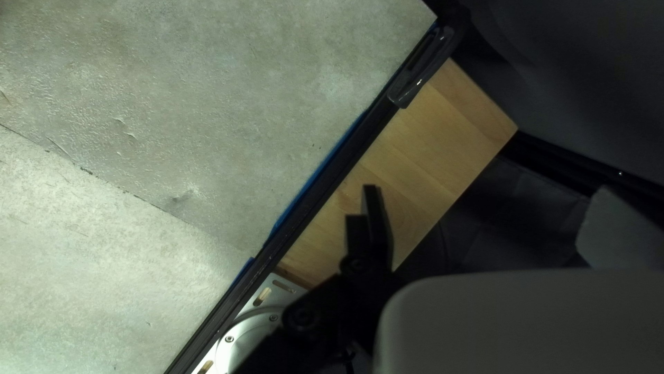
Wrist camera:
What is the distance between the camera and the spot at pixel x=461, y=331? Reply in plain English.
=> It's about 6.9 cm away.
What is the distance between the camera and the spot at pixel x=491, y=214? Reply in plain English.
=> It's about 136.7 cm away.
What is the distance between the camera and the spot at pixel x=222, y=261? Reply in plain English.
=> It's about 39.5 cm away.
